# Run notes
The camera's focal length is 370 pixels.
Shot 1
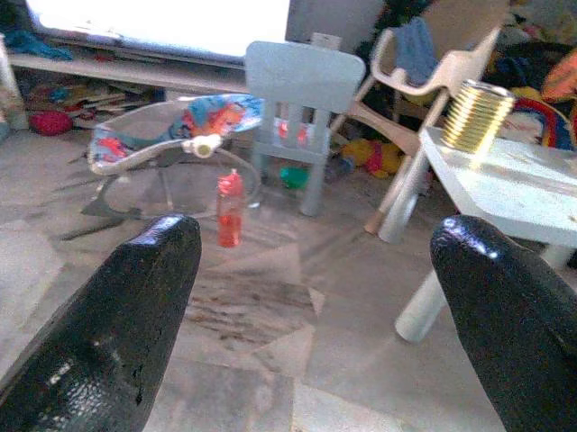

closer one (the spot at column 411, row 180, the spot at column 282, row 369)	The spot at column 282, row 369.
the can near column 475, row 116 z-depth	102.0 cm.
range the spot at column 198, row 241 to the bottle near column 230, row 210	107.6 cm.
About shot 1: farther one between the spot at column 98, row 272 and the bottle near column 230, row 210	The bottle near column 230, row 210.
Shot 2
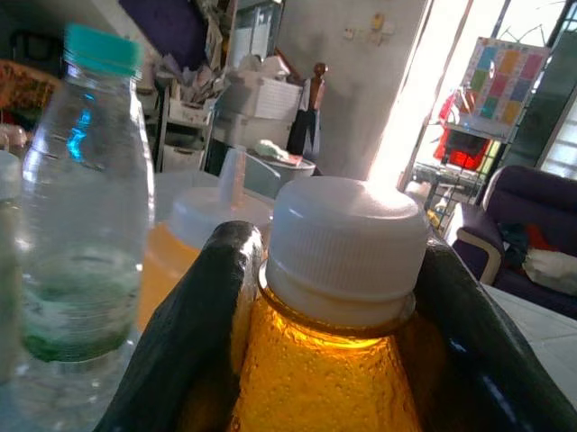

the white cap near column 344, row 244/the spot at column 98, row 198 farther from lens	The spot at column 98, row 198.
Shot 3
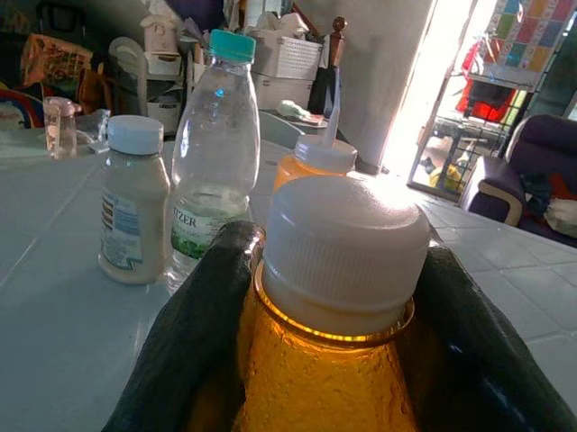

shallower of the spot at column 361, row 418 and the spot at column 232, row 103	The spot at column 361, row 418.
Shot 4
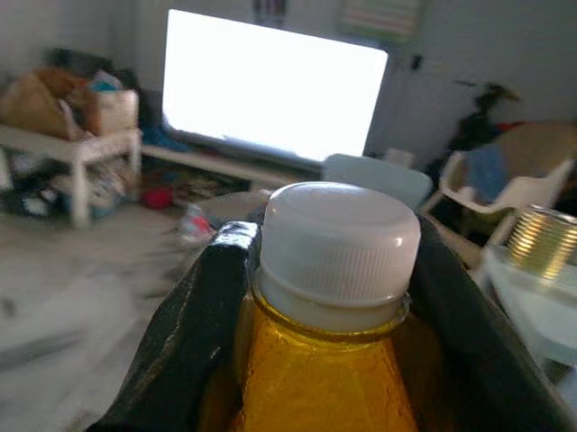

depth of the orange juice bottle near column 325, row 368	6.5 cm.
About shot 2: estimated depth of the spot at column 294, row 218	6.3 cm.
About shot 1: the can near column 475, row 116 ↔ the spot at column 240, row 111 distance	81.0 cm.
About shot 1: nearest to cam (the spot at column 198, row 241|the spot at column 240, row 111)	The spot at column 198, row 241.
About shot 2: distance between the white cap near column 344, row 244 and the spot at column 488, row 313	2.6 cm.
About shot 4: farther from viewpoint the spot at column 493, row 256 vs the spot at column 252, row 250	The spot at column 493, row 256.
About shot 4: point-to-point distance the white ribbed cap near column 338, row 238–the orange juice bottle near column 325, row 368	2.4 cm.
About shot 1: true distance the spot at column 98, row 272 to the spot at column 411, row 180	125.2 cm.
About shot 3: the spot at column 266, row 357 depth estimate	6.5 cm.
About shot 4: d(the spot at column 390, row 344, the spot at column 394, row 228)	2.3 cm.
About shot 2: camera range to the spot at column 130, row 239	17.4 cm.
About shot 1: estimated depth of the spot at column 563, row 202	87.1 cm.
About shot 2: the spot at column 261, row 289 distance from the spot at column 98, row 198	12.2 cm.
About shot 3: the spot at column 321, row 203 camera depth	6.4 cm.
